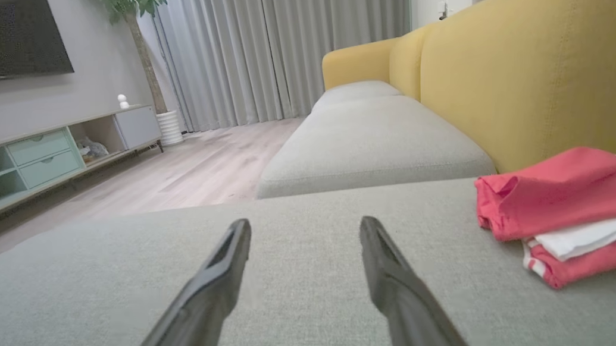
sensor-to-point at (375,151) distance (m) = 0.70
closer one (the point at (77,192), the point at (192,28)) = point at (77,192)
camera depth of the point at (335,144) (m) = 0.77
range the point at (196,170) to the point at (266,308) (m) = 2.07
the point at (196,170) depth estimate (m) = 2.14
